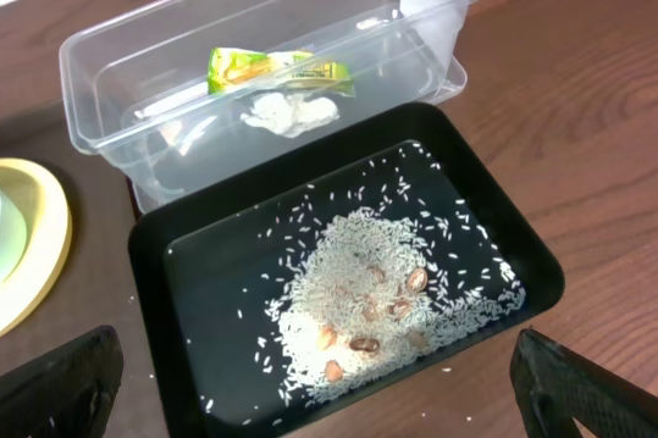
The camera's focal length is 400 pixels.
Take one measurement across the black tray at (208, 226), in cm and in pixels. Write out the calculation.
Actual size ~ 27.1 cm
Edge pixels: (152, 351), (507, 198)
Size in the image = sqrt((507 - 152)**2 + (351 - 198)**2) = 387 px
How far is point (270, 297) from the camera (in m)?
0.305
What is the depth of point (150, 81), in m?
0.365
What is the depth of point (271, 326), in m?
0.295
